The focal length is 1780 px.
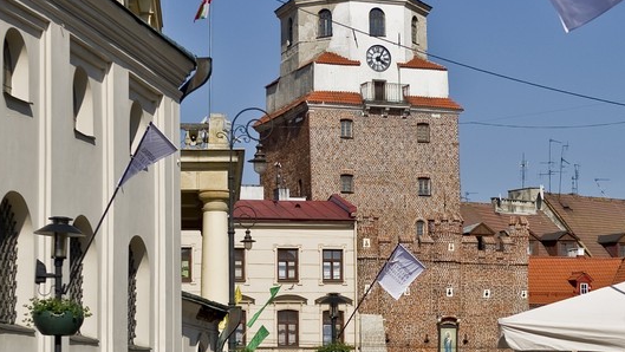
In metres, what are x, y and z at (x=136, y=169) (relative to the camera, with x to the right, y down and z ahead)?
(-2.89, -0.11, 29.25)

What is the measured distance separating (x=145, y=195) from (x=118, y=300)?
3456 millimetres

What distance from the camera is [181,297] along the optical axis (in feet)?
130

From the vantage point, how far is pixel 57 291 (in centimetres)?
2367

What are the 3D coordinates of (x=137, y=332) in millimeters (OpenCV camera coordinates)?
(-3630, 3248, 36808)

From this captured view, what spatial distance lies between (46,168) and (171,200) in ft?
29.0

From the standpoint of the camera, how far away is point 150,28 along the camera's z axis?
1403 inches

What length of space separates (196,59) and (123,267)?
6.74 meters

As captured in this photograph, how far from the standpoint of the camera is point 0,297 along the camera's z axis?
2822 centimetres

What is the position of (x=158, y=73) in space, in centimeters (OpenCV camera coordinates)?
(-322, -214, 3743)

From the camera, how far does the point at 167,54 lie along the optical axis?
37.4m

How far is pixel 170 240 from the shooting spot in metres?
38.2

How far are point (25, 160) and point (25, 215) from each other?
2.99 feet

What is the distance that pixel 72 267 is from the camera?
31.8 meters

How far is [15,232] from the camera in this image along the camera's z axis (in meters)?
29.0

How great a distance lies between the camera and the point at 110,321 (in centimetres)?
3298

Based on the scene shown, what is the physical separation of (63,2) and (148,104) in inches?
276
